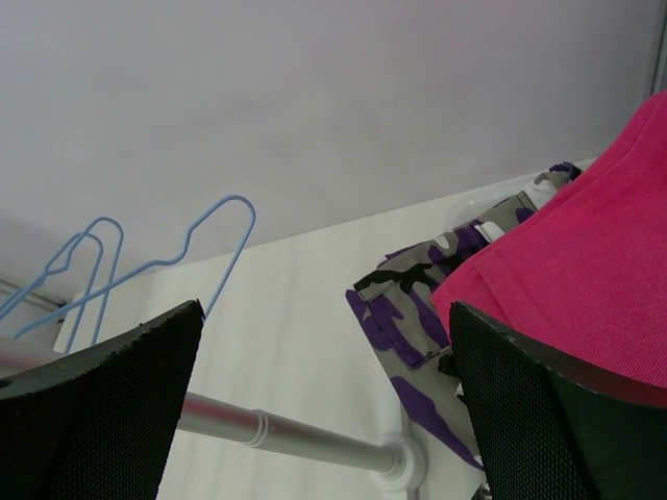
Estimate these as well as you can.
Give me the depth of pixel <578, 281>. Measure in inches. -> Maybe 10.9 in.
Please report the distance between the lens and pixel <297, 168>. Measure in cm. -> Looks like 57.4 cm.
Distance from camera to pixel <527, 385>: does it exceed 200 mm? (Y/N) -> N
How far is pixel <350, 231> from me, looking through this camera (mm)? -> About 660 mm.
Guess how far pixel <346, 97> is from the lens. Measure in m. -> About 0.473 m.
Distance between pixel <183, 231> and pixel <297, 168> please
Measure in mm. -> It comes to 269 mm.
